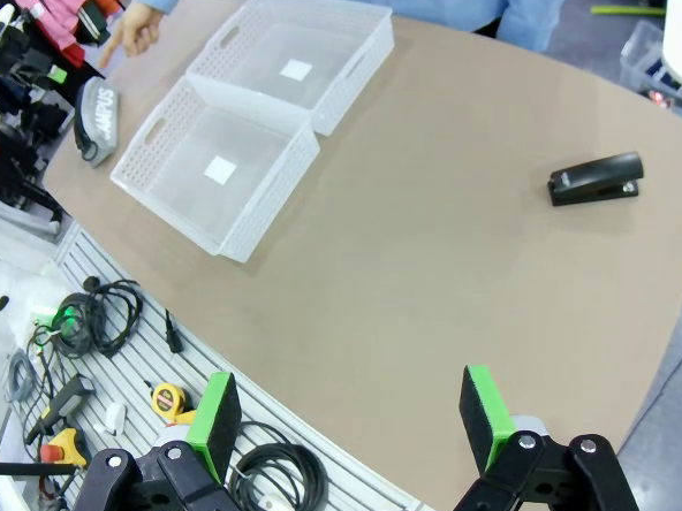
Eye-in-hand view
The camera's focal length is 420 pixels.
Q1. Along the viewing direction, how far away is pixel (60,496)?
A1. 62.6 cm

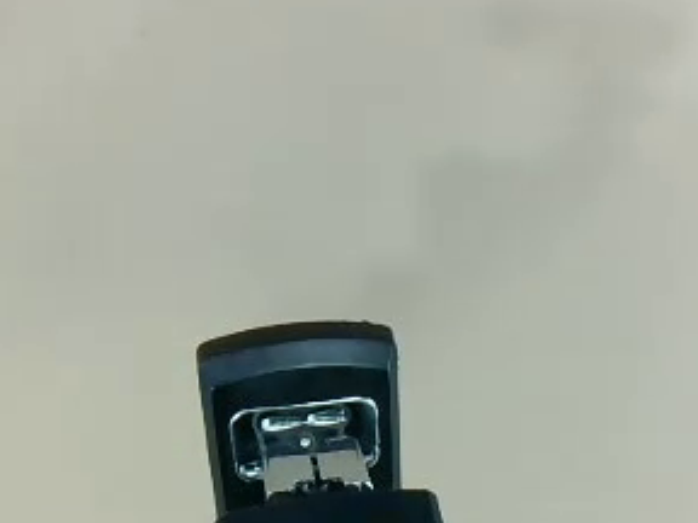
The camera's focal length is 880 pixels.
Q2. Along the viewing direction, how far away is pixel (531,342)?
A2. 39.2 cm

